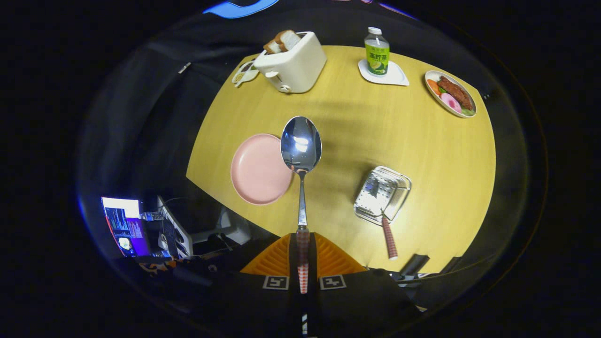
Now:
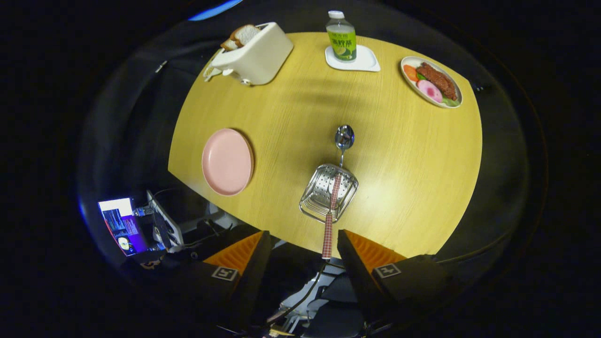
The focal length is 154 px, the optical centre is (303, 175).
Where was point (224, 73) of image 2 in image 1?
[267, 76]
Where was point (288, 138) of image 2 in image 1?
[331, 147]
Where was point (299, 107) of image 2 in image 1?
[340, 117]
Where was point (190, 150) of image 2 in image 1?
[215, 156]
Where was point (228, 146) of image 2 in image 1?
[263, 152]
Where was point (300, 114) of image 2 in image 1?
[341, 124]
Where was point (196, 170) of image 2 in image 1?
[220, 177]
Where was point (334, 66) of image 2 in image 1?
[369, 79]
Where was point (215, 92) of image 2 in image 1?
[246, 99]
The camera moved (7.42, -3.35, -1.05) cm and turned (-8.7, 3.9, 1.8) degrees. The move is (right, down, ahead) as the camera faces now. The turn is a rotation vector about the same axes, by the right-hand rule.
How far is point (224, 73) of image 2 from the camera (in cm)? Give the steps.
In image 1: (267, 76)
Lens distortion: too large to triangulate
Depth by eye ≈ 26.6 cm
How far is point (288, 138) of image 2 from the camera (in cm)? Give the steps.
In image 1: (331, 147)
Lens distortion: too large to triangulate
Depth by eye ≈ 36.0 cm
